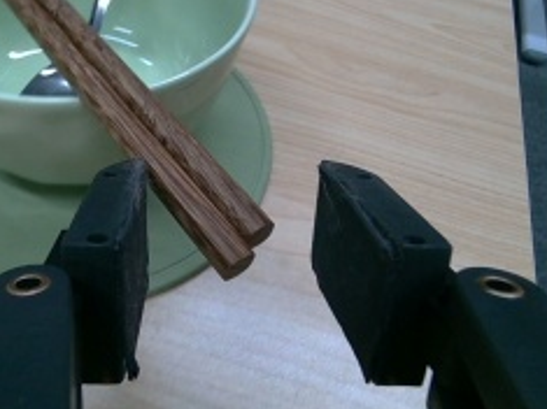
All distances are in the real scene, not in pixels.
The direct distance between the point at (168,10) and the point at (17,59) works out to seven centimetres.
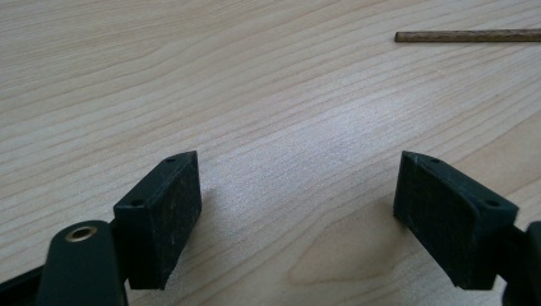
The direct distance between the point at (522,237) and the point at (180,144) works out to eleven centimetres.
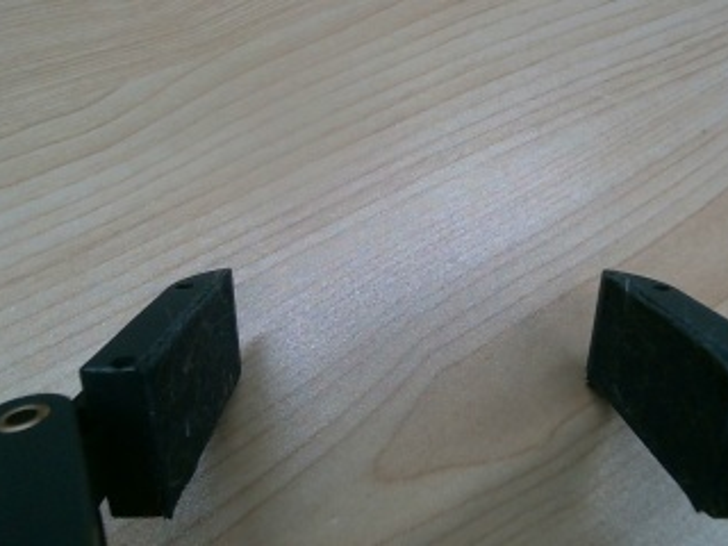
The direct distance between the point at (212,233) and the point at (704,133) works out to fourteen centimetres.
